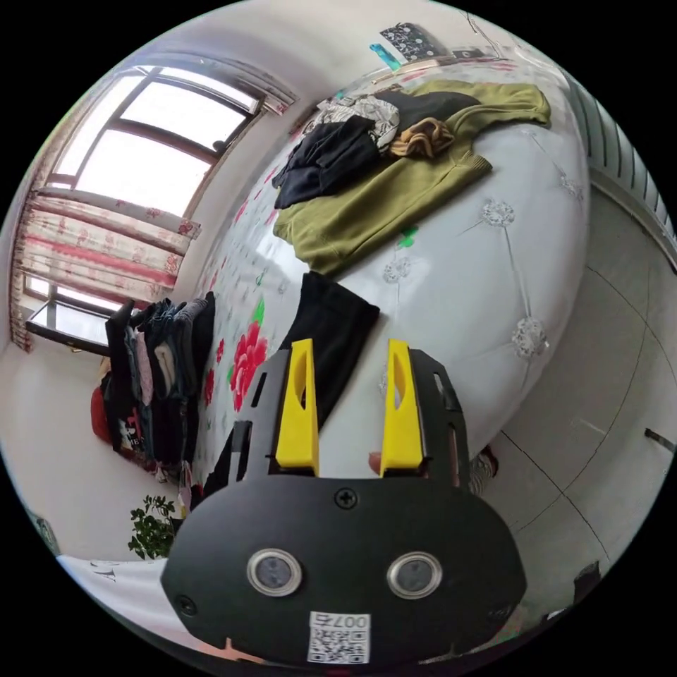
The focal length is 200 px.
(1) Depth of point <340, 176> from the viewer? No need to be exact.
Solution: 10 inches
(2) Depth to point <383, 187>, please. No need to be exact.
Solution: 8 inches
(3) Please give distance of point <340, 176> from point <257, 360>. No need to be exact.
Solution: 14 inches
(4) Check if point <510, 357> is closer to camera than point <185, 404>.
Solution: Yes
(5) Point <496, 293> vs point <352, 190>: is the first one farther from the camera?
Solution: No
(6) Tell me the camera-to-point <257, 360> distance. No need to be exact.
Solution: 14 inches
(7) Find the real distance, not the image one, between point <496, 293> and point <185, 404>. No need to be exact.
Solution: 39 inches
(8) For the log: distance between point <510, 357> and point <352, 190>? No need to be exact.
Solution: 12 inches
